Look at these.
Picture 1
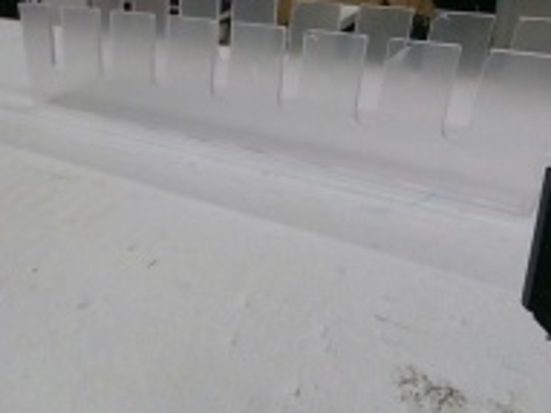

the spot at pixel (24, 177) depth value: 30 centimeters
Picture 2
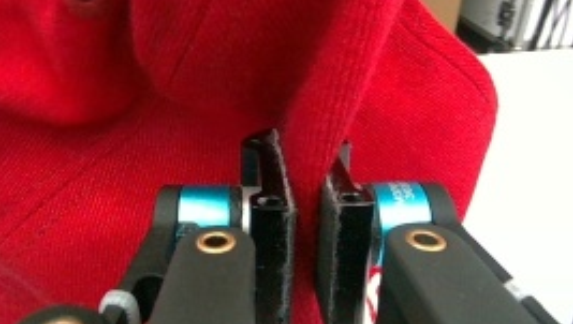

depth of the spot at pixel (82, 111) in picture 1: 37 centimeters
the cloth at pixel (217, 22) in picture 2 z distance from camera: 9 centimeters
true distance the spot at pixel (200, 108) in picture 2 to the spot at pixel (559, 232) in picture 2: 29 centimeters
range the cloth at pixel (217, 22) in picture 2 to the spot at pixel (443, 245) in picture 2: 6 centimeters
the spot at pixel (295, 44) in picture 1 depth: 29 centimeters
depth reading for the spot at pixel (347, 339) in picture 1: 20 centimeters
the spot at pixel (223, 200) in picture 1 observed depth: 28 centimeters
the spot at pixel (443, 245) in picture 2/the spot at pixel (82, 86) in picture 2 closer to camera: the spot at pixel (443, 245) in picture 2
